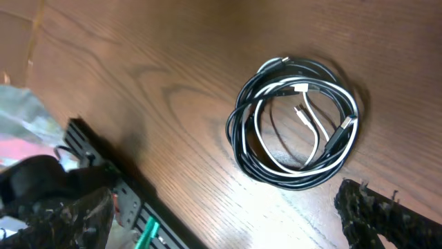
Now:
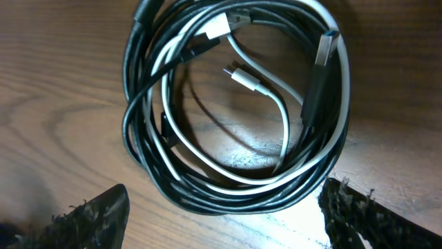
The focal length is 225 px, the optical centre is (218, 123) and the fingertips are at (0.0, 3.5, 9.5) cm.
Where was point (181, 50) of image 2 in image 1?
[277, 90]
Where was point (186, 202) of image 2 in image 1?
[245, 167]
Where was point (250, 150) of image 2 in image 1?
[289, 154]
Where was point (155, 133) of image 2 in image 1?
[244, 125]
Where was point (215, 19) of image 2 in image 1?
[302, 84]
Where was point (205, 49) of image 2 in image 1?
[290, 94]
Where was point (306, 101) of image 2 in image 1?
[330, 140]
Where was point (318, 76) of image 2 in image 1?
[340, 131]
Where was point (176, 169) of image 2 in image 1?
[246, 149]
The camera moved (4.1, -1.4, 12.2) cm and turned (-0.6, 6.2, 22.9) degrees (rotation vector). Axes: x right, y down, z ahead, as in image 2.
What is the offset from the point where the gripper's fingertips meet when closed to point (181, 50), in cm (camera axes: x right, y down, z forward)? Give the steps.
In image 1: (277, 90)
Lens distortion: small
Corrected for the turn = (277, 90) rotated by (0.6, -6.2, -22.9) degrees = (235, 73)
Shift in x = 235 - 181 = 54 px
Pixels from centre = 235 - 218 = 17 px
Depth = (focal length * move right - pixels from centre * move ahead) / shift = (225 * 4.1 - 17 * 12.2) / 54 = (922.5 - 207.4) / 54 = 715.1 / 54 = 13.2 cm
Right of the camera = (x - centre x) * depth / focal length = (181 - 218) * 13.2 / 225 = -2.2 cm
Down from the camera = (y - centre y) * depth / focal length = (50 - 123) * 13.2 / 225 = -4.3 cm
Offset = (right, down, depth) - fingertips = (-2.2, -4.3, 13.2) - (0.0, 3.5, 9.5) = (-2.2, -7.8, 3.7) cm
Between the fingers? no
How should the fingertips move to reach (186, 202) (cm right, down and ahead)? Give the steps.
In image 1: (245, 167)
Lens distortion: small
Corrected for the turn = (245, 167) rotated by (0.6, -6.2, -22.9) degrees = (235, 155)
Shift in x = 235 - 186 = 49 px
Pixels from centre = 235 - 218 = 17 px
Depth = (focal length * move right - pixels from centre * move ahead) / shift = (225 * 4.1 - 17 * 12.2) / 49 = (922.5 - 207.4) / 49 = 715.1 / 49 = 14.6 cm
Right of the camera = (x - centre x) * depth / focal length = (186 - 218) * 14.6 / 225 = -2.1 cm
Down from the camera = (y - centre y) * depth / focal length = (202 - 123) * 14.6 / 225 = 5.1 cm
Offset = (right, down, depth) - fingertips = (-2.1, 5.1, 14.6) - (0.0, 3.5, 9.5) = (-2.1, 1.6, 5.1) cm
Between the fingers? no
